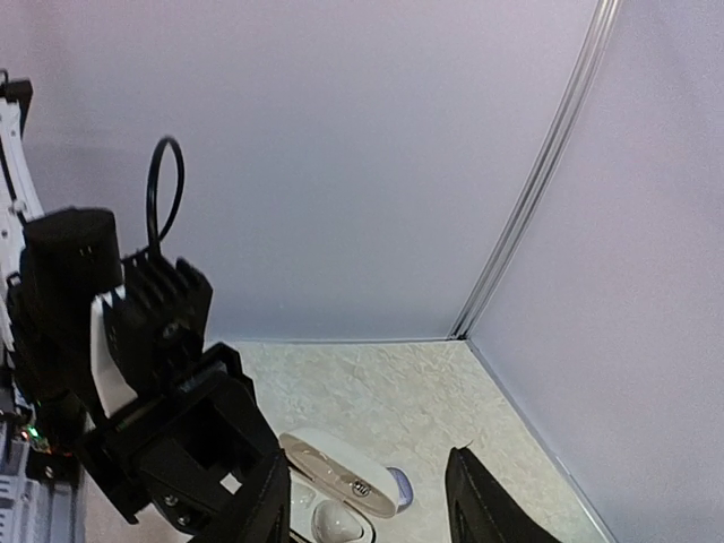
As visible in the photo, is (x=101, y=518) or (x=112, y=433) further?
(x=101, y=518)

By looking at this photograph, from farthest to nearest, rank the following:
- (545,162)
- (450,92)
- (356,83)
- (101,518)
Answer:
(545,162)
(450,92)
(356,83)
(101,518)

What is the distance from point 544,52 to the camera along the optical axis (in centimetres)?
56.1

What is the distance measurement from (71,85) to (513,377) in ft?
2.953

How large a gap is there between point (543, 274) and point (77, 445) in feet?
2.432

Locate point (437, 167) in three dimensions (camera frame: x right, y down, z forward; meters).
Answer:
(0.123, -0.171, 0.627)

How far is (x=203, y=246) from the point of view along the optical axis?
555 millimetres

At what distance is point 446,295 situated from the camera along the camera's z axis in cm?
81.3

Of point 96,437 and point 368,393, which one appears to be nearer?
point 96,437

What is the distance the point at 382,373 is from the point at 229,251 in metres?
0.333

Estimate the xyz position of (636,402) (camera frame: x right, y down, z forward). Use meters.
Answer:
(0.432, 0.209, 0.482)

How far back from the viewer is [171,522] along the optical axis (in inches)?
5.73

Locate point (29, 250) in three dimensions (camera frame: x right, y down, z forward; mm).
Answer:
(-172, -10, 147)

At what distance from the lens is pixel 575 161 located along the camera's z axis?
63.1 centimetres

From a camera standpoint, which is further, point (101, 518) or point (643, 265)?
point (643, 265)

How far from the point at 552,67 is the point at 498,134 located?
17.6 centimetres

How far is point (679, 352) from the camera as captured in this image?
42.9 cm

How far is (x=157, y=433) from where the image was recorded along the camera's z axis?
0.141m

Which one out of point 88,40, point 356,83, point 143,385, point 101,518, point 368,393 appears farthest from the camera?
point 368,393

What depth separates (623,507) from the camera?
45.3 centimetres

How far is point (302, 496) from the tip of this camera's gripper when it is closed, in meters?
0.052

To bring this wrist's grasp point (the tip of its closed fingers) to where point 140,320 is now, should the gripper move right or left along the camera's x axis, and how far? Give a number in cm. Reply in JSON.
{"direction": "left", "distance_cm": 6.8}

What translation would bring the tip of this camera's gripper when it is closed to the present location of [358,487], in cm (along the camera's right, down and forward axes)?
(-0.3, 2.8, 3.5)

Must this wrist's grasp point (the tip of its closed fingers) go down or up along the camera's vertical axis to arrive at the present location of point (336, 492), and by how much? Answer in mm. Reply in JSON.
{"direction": "down", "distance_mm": 33}

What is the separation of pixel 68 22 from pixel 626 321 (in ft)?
2.968

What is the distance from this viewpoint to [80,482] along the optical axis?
1.027 ft

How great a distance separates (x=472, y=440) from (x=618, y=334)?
0.299m
